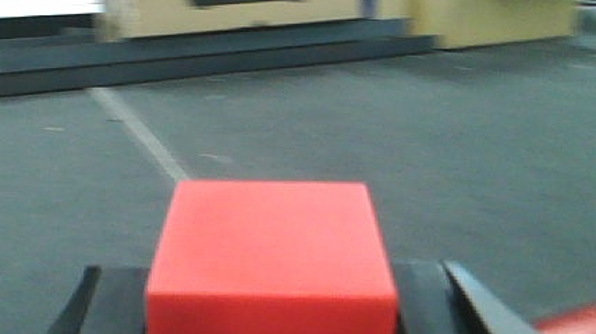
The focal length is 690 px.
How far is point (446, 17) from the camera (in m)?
1.48
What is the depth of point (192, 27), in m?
1.33
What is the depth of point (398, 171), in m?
0.88
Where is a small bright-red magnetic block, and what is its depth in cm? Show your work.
Pixel: (272, 299)
Edges: (148, 330), (393, 330)
Span in the image = 393 - 148 = 245 px
True span ≈ 3.6 cm
Distance = focal length × true span / span in the image = 690 × 3.6 / 245 = 10.1 cm
